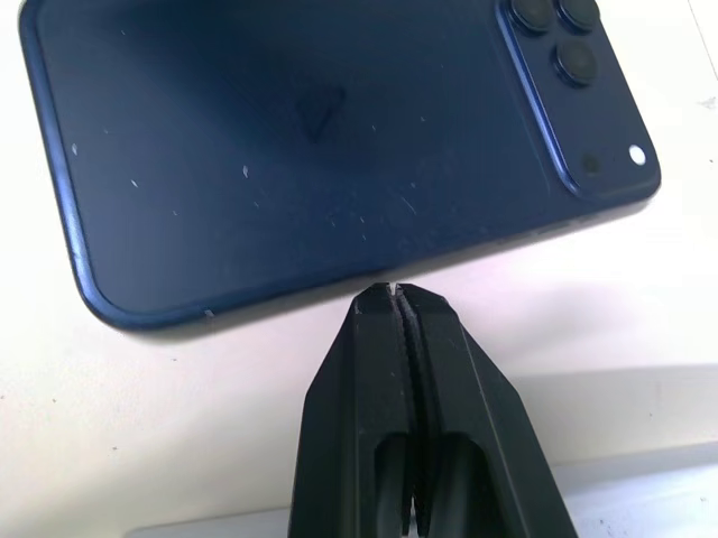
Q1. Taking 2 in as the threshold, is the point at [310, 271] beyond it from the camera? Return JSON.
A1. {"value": true}

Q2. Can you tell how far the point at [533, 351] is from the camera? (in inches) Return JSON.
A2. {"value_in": 4.5}

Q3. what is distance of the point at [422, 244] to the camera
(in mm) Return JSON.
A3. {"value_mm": 104}

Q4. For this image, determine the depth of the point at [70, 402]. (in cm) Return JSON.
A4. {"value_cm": 8.9}

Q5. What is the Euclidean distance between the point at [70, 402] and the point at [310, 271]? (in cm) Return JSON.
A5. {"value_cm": 5.6}

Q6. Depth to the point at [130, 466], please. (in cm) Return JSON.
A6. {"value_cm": 9.0}

